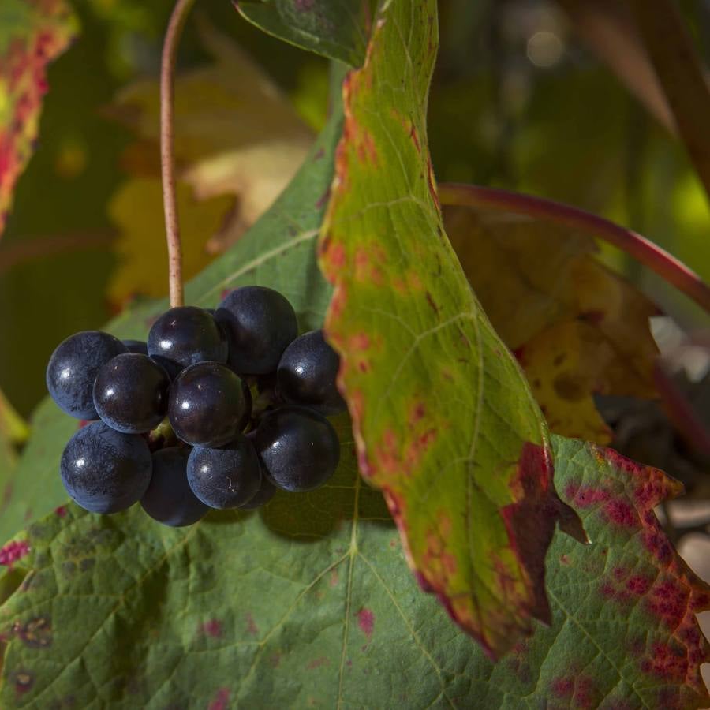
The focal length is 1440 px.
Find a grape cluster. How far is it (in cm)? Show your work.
Position in the image: (199, 410)
Endpoints: (71, 438), (335, 384)
Apparent span = √((335 − 71)² + (438 − 384)²) = 269 px
Actual span ≈ 4.2 cm
Distance = focal length × actual span ÷ apparent span = 1440 × 4.2 ÷ 269 = 22.5 cm
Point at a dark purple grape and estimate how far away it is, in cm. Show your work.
Position in the image: (105, 468)
Endpoints: (62, 457), (150, 480)
Apparent span = √((150 − 62)² + (480 − 457)²) = 91 px
Actual span ≈ 1.4 cm
Distance = focal length × actual span ÷ apparent span = 1440 × 1.4 ÷ 91 = 22.2 cm
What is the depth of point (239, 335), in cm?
22.9
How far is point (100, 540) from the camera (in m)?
0.249
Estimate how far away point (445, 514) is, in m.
0.197
